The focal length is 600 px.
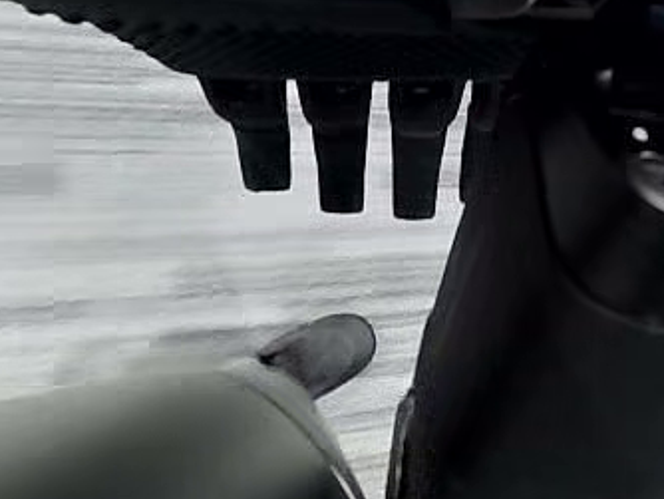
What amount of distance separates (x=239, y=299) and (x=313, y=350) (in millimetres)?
92

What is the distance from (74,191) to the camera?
1.866 feet

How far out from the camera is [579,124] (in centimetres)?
4.7

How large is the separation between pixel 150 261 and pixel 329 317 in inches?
6.63

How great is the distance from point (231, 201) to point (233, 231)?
2.9cm

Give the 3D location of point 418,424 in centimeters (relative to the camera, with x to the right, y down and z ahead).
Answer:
(1.1, 2.2, 8.0)

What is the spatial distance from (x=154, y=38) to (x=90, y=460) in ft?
0.196

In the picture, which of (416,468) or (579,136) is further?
(416,468)

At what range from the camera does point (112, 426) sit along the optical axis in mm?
103

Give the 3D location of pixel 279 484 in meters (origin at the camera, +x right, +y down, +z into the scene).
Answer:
(-0.008, 0.037, 0.101)

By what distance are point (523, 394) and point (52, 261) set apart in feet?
1.847

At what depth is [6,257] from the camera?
557 millimetres

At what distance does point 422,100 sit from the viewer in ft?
0.384

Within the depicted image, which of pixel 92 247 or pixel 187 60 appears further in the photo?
pixel 92 247

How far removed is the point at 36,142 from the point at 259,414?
536mm

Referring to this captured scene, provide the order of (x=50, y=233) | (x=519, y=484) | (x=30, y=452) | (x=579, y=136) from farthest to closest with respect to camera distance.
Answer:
1. (x=50, y=233)
2. (x=30, y=452)
3. (x=519, y=484)
4. (x=579, y=136)

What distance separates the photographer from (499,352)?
0.060 meters

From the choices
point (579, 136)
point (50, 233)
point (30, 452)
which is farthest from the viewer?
point (50, 233)

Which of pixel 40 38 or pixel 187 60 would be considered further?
pixel 40 38

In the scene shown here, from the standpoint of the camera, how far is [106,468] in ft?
0.300

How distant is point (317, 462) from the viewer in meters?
0.110

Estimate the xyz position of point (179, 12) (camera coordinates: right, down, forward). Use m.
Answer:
(-0.015, -0.024, 0.062)

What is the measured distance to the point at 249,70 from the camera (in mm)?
79
